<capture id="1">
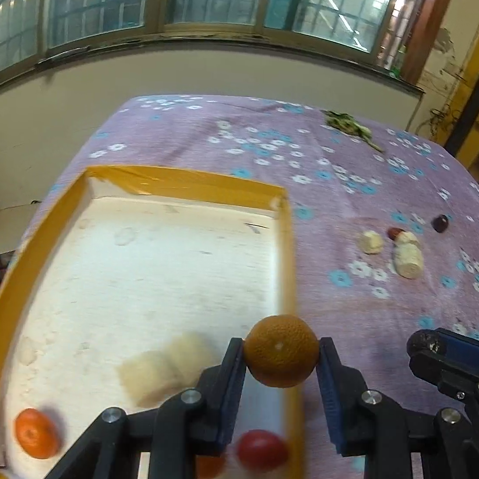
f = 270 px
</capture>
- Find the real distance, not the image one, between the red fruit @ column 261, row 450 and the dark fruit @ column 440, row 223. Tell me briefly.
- ~37.8 cm
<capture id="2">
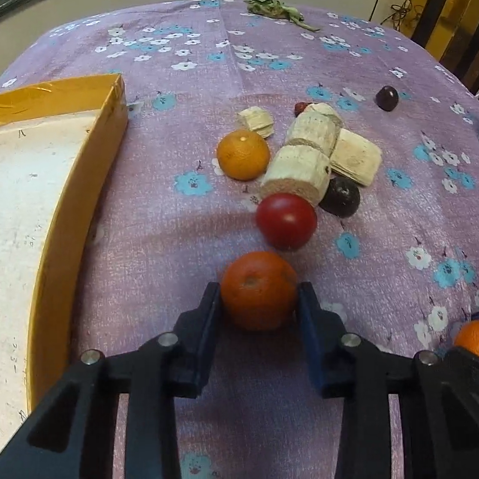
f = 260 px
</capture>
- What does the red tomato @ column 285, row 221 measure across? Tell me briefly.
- 3.2 cm or so.
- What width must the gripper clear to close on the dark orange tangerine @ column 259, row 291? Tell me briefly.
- That'd be about 3.3 cm.
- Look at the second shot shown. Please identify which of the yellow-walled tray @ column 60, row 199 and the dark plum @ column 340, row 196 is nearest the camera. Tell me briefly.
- The yellow-walled tray is closest.
